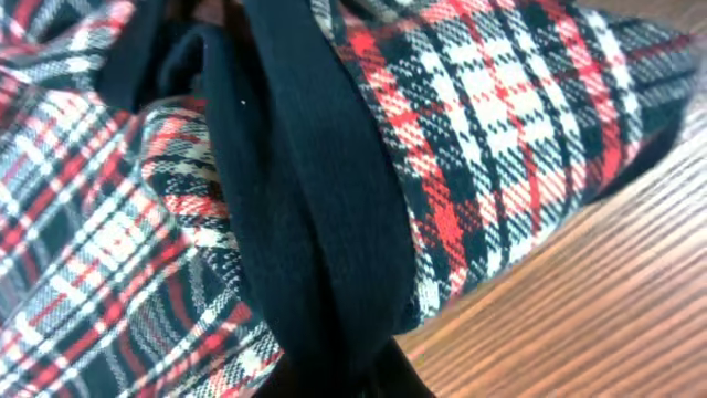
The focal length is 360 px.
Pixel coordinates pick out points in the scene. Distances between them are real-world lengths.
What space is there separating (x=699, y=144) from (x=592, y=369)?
0.10 meters

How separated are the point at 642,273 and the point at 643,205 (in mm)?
30

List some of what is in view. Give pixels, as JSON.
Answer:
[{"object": "plaid garment", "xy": [485, 100]}]

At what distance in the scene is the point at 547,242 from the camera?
0.492ft

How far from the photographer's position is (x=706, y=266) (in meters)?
0.15

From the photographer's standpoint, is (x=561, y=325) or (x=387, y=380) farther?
(x=561, y=325)

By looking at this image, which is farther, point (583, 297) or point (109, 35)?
point (583, 297)

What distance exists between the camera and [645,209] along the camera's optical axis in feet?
0.47

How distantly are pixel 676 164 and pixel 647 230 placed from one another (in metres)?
0.03

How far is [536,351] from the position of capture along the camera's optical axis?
0.16m

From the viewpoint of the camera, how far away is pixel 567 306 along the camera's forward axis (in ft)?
0.51

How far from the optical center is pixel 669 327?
154mm

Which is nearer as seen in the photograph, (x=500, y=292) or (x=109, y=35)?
(x=109, y=35)

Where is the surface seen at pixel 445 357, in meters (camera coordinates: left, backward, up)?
(-0.045, -0.169, -0.076)

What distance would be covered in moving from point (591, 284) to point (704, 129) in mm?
72

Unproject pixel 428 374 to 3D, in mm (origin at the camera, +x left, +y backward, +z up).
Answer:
(-38, -172, -85)

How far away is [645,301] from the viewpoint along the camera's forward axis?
15.2 cm

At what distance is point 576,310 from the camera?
0.513 ft
